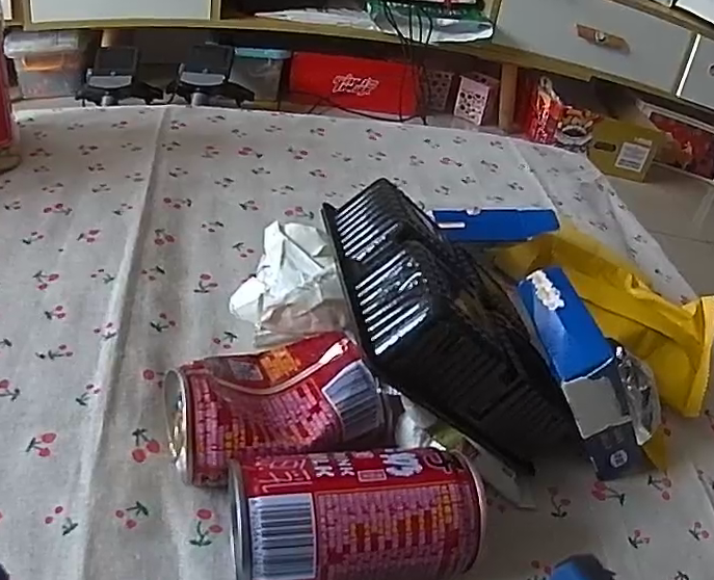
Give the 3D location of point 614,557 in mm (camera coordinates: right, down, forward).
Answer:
(119, 114, 252)

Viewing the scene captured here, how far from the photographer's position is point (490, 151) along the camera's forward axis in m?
0.534

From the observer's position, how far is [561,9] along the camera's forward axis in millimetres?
1198

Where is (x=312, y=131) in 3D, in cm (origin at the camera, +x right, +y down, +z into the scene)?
(-3.4, -12.9, 50.9)

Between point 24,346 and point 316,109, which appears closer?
point 24,346

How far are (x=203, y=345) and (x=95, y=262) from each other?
3.39 inches

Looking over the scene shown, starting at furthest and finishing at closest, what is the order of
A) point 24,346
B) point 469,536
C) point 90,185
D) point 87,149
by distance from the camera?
point 87,149, point 90,185, point 24,346, point 469,536

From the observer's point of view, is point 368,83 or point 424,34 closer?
point 424,34

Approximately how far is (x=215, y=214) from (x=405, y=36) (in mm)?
914

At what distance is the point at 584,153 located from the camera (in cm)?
132.7

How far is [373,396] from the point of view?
0.816ft

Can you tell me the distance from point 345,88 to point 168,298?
1.087 metres

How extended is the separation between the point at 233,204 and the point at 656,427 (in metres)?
0.288

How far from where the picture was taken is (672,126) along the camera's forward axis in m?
1.428

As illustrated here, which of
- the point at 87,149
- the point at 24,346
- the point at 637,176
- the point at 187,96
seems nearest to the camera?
the point at 24,346

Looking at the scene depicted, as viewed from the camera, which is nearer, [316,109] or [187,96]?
[187,96]

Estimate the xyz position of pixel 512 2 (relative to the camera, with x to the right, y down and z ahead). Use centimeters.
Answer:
(32.4, -58.6, 118.1)

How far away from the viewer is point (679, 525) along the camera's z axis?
0.271m

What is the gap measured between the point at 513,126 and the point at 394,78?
301mm

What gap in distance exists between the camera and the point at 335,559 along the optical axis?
192 millimetres

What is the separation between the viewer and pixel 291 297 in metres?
0.264

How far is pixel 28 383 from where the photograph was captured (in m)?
0.266

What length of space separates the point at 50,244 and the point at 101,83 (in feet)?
2.891
